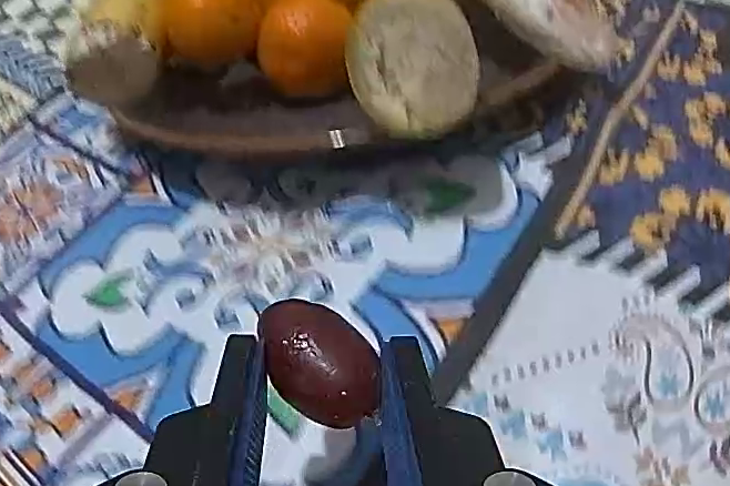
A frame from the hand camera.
Pushing the dark red date-like fruit @ <324, 367> to the round brown plate @ <232, 117> moves it, in depth from the camera, farther
the on-screen vertical direction for getting the dark red date-like fruit @ <324, 367> to the round brown plate @ <232, 117> is up
For horizontal centring in the image, the round brown plate @ <232, 117> has to move to the right.
